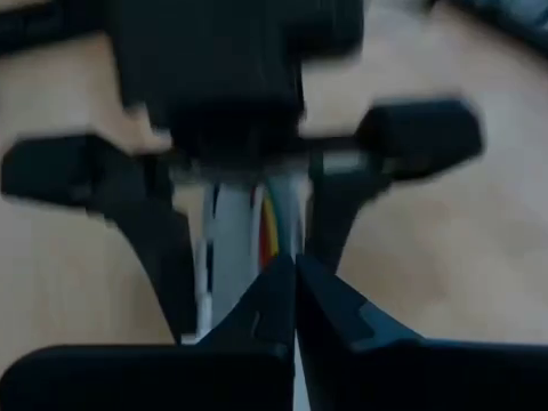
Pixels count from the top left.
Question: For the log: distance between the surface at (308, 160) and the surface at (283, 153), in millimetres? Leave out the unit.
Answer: 11

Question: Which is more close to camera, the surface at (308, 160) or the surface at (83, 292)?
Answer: surface at (308, 160)

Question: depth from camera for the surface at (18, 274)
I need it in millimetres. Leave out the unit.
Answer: 220

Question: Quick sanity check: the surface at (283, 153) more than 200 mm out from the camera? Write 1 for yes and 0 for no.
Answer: 0

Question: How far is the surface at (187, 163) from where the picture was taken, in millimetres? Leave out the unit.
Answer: 161

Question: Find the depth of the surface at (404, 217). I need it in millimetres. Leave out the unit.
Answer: 247

